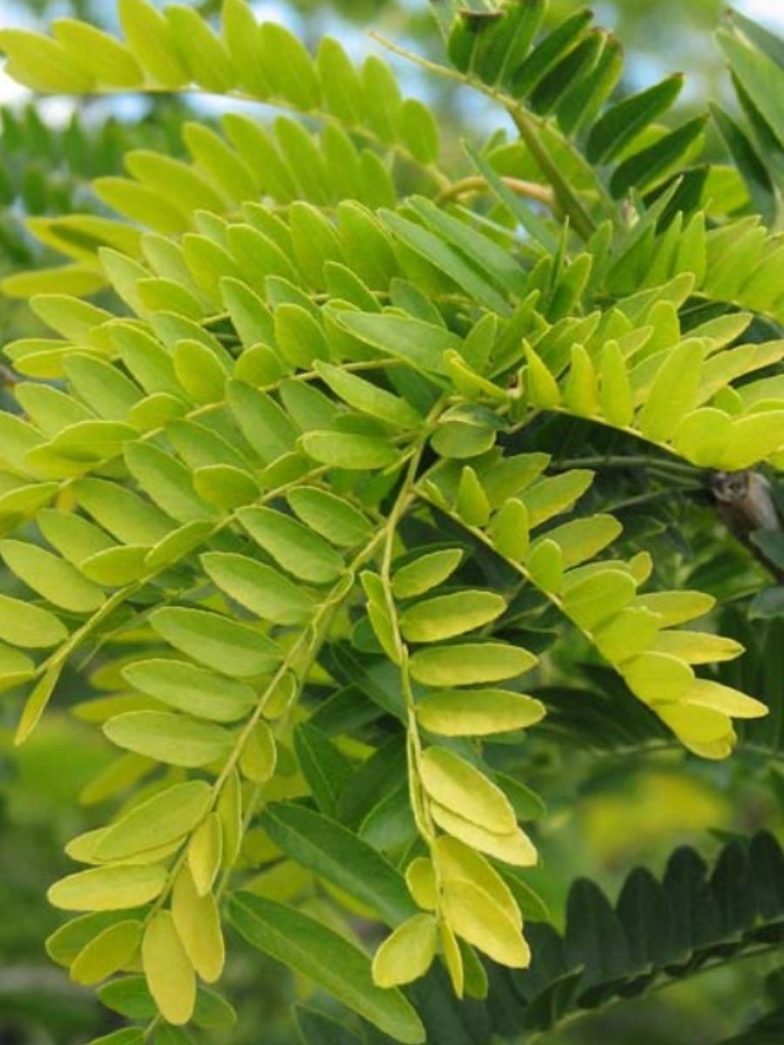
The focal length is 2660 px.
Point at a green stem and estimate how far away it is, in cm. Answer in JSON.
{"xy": [629, 464], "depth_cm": 55.7}
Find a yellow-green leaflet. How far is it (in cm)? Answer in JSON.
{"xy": [192, 689], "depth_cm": 49.3}
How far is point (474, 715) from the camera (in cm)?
48.2
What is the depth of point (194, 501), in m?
0.511
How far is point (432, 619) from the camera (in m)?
0.497
